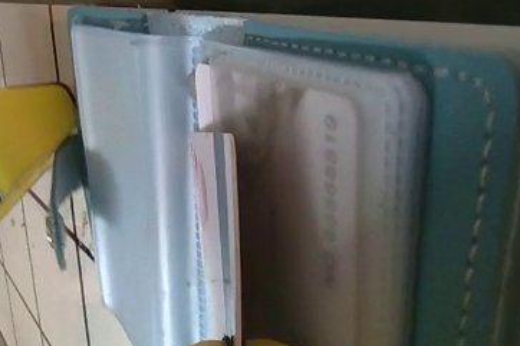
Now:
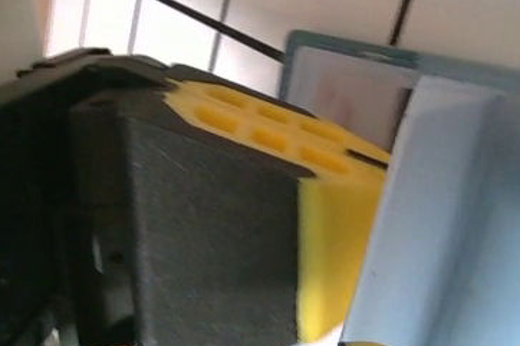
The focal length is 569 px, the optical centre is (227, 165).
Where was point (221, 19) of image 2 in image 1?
out of view
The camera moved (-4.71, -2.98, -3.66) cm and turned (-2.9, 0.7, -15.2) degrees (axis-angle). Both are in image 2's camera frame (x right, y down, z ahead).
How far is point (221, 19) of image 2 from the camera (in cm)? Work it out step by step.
Same point in image 1: out of view, so can't triangulate
Estimated depth ~ 24.7 cm
